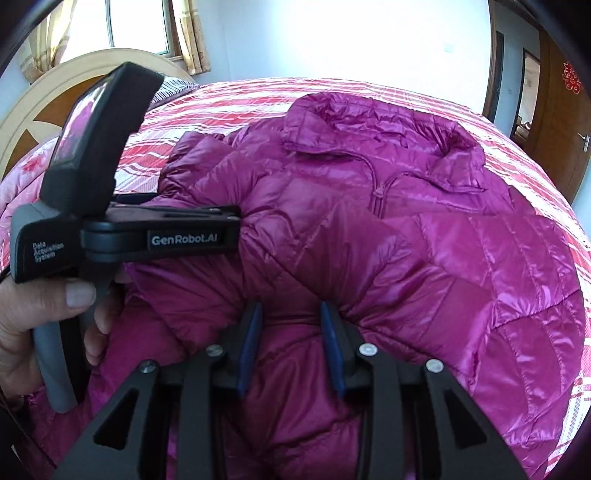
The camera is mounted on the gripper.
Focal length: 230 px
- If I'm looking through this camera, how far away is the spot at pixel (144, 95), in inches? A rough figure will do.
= 3
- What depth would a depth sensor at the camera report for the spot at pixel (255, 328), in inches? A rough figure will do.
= 4
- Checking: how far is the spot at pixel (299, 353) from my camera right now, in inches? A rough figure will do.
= 4
